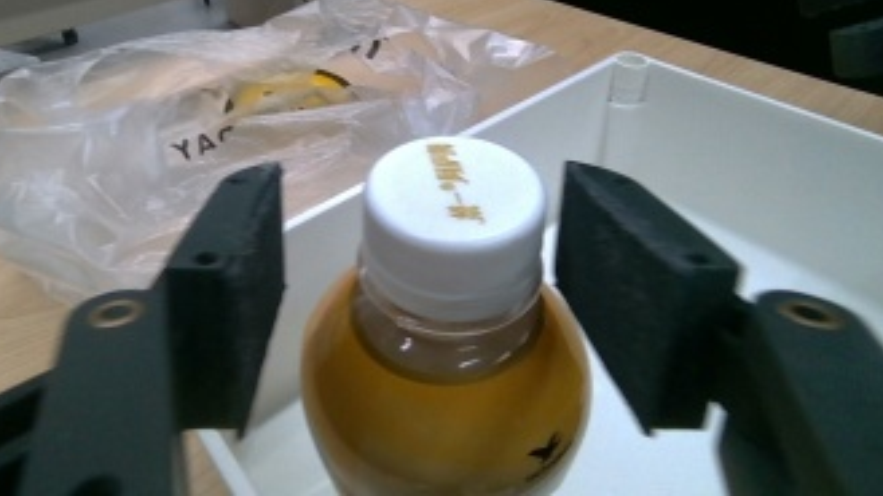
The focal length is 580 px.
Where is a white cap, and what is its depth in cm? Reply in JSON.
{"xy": [452, 194], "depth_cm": 7.8}
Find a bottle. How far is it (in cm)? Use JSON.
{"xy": [444, 363], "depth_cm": 8.1}
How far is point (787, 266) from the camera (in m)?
0.296
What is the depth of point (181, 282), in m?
0.071
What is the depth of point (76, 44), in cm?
207.5
